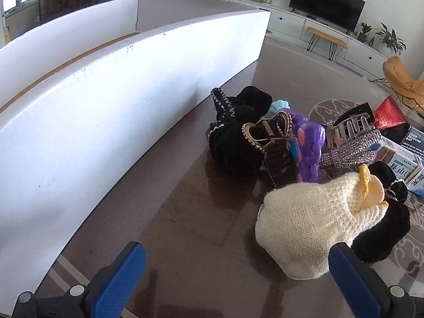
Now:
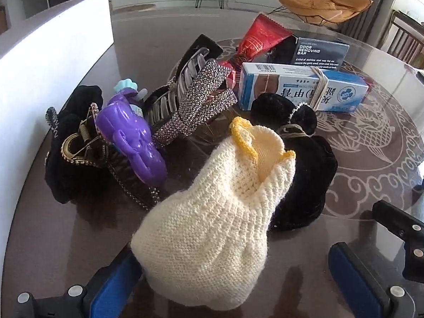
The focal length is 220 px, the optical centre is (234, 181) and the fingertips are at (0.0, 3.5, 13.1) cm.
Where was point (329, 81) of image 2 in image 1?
[423, 169]
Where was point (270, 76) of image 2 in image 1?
[389, 150]
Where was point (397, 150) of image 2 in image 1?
out of view
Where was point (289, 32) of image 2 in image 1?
[408, 119]
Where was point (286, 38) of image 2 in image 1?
[403, 123]
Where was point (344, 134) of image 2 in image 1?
[418, 214]
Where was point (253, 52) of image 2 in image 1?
[380, 125]
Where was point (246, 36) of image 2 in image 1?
[378, 110]
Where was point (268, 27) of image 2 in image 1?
[393, 109]
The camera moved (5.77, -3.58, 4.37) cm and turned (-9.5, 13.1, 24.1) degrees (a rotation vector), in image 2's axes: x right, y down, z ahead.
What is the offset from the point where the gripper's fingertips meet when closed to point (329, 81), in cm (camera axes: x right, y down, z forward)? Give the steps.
Match in image 1: (423, 169)
Lens distortion: too large to triangulate
Depth by eye ≈ 17.4 cm
Right of the camera ≈ 8.8 cm
Down from the camera ≈ -9.2 cm
From the fingertips = (right, down, depth) - fingertips = (8.8, -9.2, 17.4) - (0.0, 3.5, 13.1) = (8.8, -12.7, 4.3) cm
Would the fingertips close on that exact spot? no
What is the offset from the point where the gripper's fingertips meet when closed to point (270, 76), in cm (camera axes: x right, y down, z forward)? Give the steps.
Match in image 1: (389, 150)
Lens distortion: too large to triangulate
Depth by eye ≈ 16.0 cm
Right of the camera ≈ 2.8 cm
Down from the camera ≈ -8.4 cm
From the fingertips = (right, down, depth) - fingertips = (2.8, -8.4, 16.0) - (0.0, 3.5, 13.1) = (2.8, -11.9, 2.9) cm
Would the fingertips close on that exact spot? no
